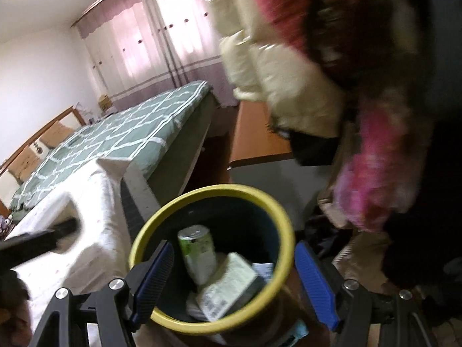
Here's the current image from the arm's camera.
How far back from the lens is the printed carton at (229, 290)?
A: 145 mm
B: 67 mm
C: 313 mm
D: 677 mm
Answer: C: 313 mm
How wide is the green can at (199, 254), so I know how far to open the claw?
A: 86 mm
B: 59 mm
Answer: B: 59 mm
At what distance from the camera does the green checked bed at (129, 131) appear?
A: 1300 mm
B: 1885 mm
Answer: A: 1300 mm
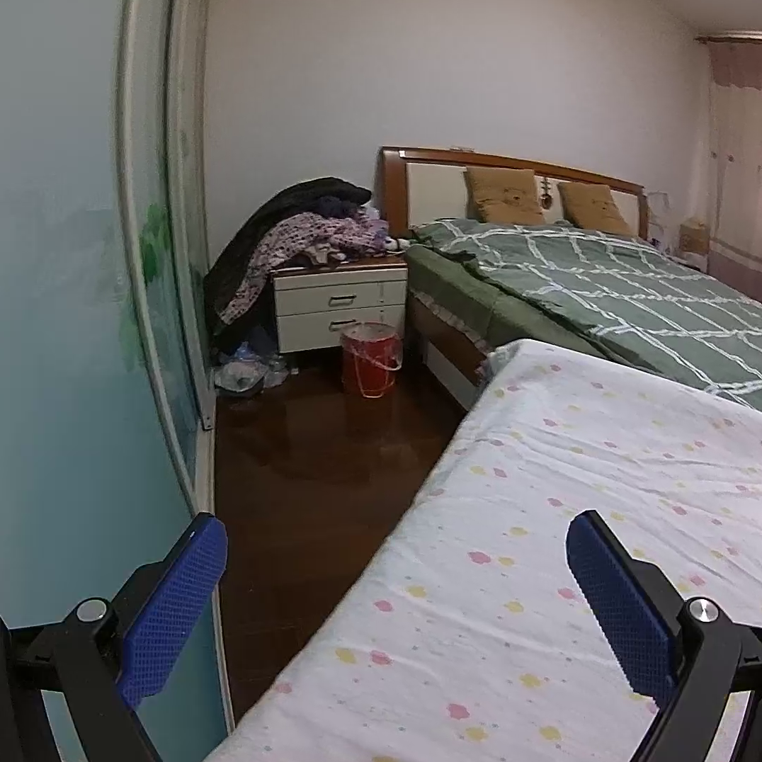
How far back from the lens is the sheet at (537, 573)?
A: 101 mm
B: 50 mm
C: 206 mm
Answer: C: 206 mm
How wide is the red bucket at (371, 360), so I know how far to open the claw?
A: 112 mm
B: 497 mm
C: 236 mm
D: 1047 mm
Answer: C: 236 mm
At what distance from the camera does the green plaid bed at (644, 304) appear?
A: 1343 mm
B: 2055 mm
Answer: A: 1343 mm
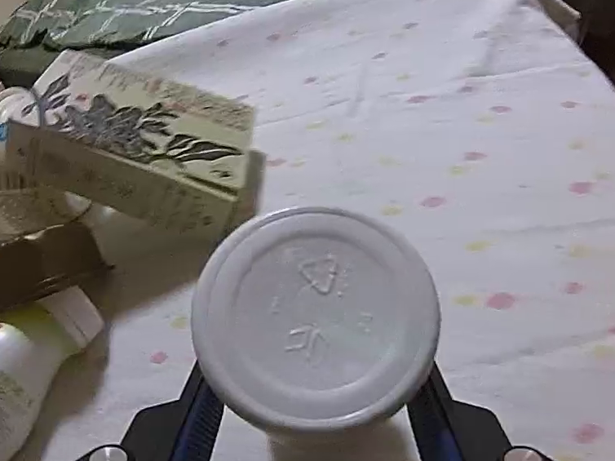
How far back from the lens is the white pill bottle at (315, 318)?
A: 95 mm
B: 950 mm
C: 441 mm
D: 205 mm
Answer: A: 95 mm
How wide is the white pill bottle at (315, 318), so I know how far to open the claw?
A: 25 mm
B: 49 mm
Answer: B: 49 mm
